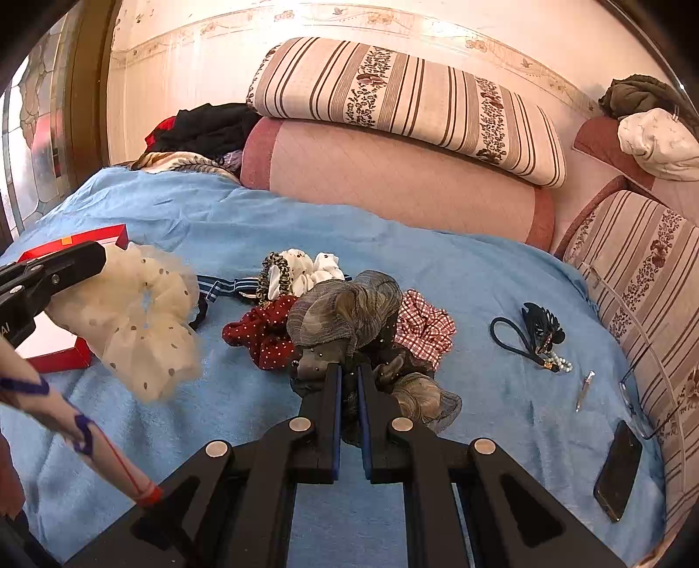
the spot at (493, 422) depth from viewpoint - 21.4 centimeters
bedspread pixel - (481, 284)
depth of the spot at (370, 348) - 13.6 centimeters
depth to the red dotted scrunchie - 22.6 centimeters
